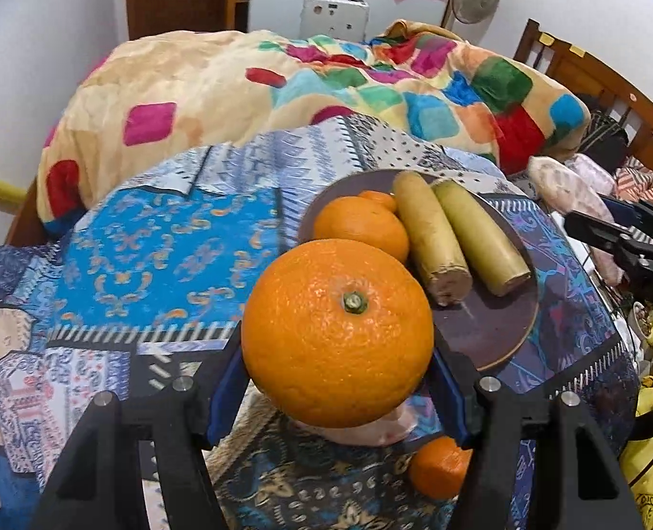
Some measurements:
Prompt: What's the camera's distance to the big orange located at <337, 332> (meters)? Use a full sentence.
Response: The distance from the camera to the big orange located at <337, 332> is 0.079 meters.

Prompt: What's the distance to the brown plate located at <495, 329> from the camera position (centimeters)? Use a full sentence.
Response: The distance between the lens and the brown plate located at <495, 329> is 18.2 centimeters.

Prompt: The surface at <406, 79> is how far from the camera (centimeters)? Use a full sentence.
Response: The z-distance from the camera to the surface at <406, 79> is 53.7 centimeters.

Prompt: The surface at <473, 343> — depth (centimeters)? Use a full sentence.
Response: Seen from the camera, the surface at <473, 343> lies at a depth of 17.5 centimeters.

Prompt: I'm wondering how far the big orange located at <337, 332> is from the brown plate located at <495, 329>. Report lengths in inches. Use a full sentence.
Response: Measured point to point, the brown plate located at <495, 329> and the big orange located at <337, 332> are 6.2 inches apart.

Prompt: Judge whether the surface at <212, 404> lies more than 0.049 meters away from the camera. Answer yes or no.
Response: yes

